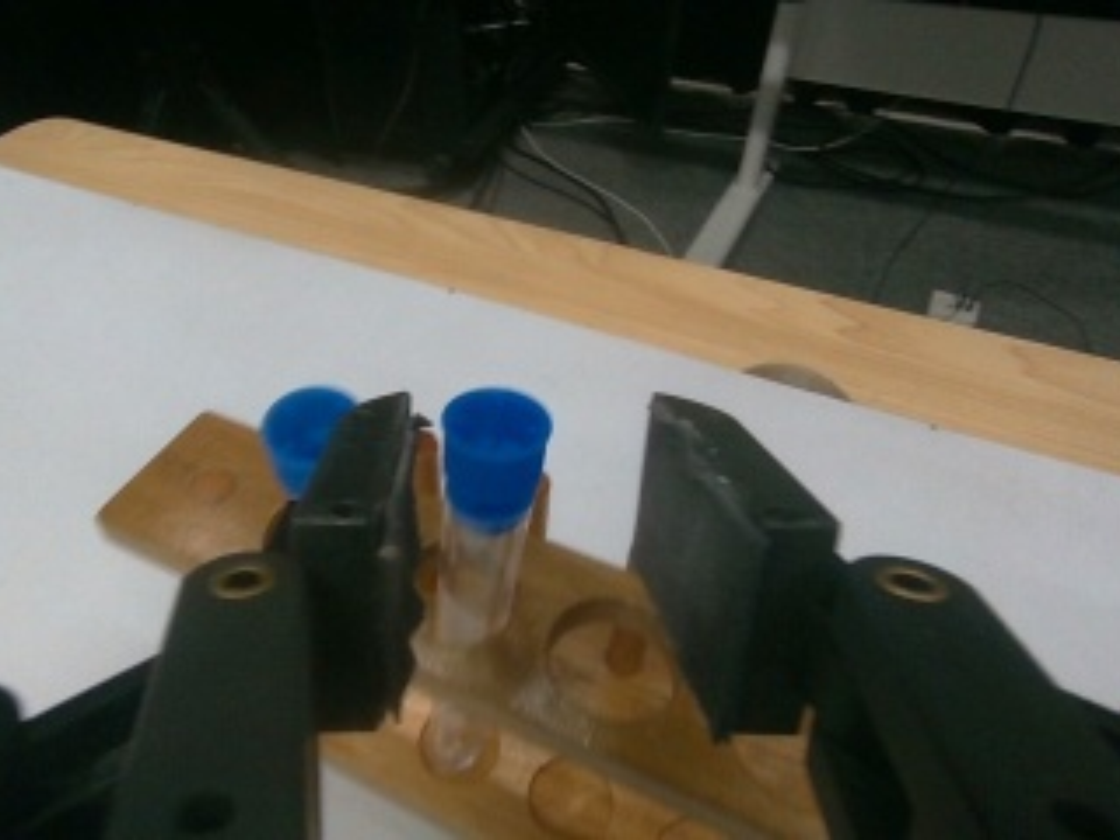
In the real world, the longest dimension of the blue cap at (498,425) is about 0.8 inches.
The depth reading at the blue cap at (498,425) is 4.5 inches.
